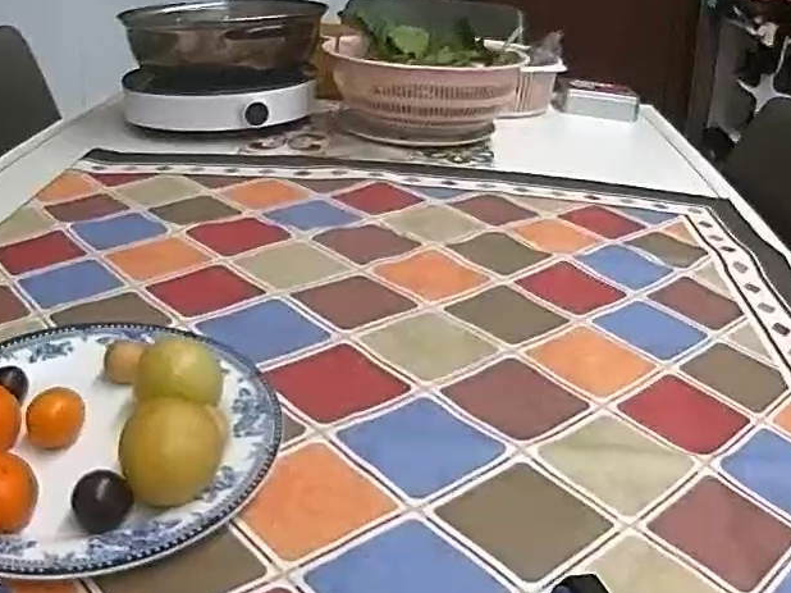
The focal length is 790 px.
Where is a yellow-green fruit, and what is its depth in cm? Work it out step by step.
Location: (172, 445)
Endpoints: (151, 506), (185, 401)
Size in the image = sqrt((185 - 151)^2 + (506 - 401)^2) = 110 px
Actual size ≈ 5.1 cm
Depth = focal length * actual size / size in the image = 790 * 5.1 / 110 = 36.6 cm
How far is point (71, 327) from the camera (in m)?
0.508
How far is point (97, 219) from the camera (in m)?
0.714
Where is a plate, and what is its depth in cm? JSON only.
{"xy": [50, 548], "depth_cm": 34.2}
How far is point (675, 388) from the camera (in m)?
0.465
